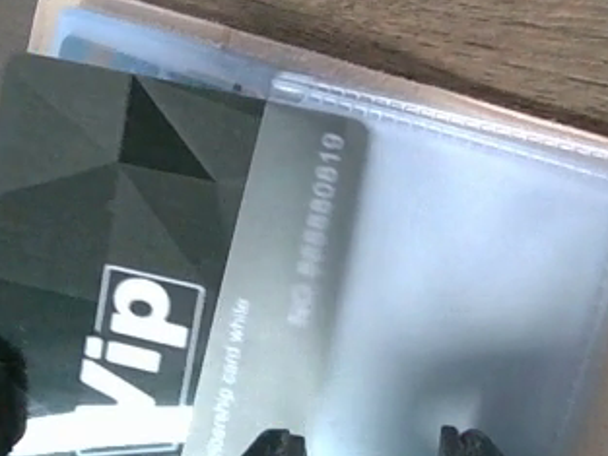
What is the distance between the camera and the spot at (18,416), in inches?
~4.6 inches
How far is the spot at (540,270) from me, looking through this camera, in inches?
~3.6 inches
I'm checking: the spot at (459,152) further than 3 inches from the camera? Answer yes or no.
Yes
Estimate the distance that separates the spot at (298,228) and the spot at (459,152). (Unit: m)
~0.025 metres
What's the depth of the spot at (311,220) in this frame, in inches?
~4.1 inches
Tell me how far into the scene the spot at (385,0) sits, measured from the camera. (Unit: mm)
~114 millimetres
